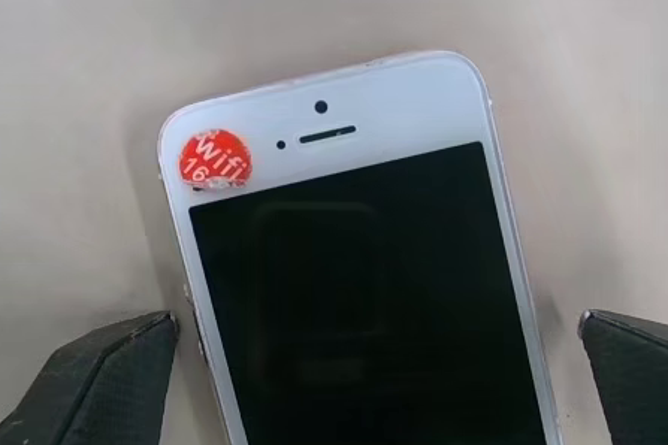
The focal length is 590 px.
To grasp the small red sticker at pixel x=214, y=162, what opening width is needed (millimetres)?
about 11 millimetres

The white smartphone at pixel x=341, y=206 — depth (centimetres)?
about 9.9 centimetres

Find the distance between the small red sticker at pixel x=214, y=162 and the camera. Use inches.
about 3.9 inches

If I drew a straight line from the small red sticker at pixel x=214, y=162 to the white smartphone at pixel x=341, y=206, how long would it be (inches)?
about 0.9 inches

